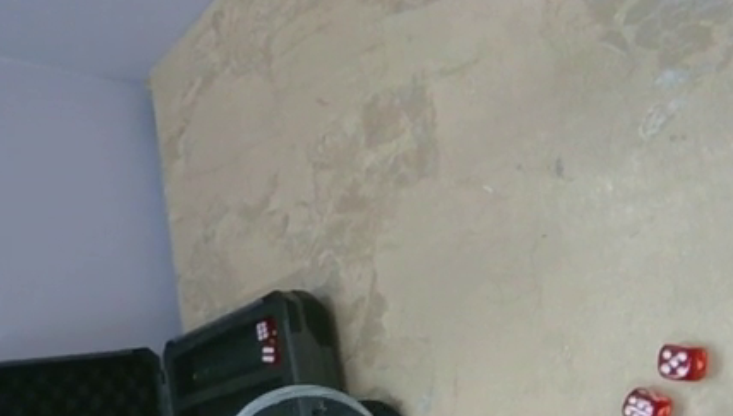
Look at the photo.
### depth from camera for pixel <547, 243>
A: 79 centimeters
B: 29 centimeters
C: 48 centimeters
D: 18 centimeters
C

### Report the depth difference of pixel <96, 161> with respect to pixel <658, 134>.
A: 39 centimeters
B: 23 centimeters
A

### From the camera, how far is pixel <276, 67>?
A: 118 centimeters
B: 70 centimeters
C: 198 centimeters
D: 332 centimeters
B

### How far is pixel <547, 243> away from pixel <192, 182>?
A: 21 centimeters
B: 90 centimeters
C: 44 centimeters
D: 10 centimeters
C

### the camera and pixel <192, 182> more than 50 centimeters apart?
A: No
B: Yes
B

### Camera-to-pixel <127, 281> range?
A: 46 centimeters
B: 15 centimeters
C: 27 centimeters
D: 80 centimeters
D

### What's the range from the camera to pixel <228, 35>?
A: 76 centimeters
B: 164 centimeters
A

